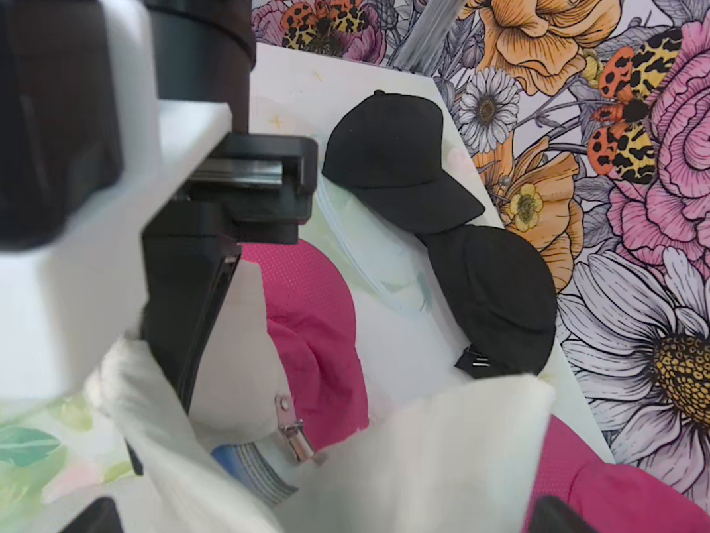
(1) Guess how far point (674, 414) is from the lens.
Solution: The estimated depth of point (674, 414) from the camera is 20.0 in.
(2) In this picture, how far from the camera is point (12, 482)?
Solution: Along the camera's viewing axis, point (12, 482) is 11.7 in out.
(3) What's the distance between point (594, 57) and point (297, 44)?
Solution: The direct distance between point (594, 57) and point (297, 44) works out to 16.7 in.
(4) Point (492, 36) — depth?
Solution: The distance between the lens and point (492, 36) is 26.4 in.
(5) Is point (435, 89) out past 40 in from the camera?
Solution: No
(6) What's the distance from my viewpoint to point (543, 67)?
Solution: From the viewpoint of this photo, point (543, 67) is 23.8 in away.
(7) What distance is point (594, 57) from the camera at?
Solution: The camera depth at point (594, 57) is 21.7 in.
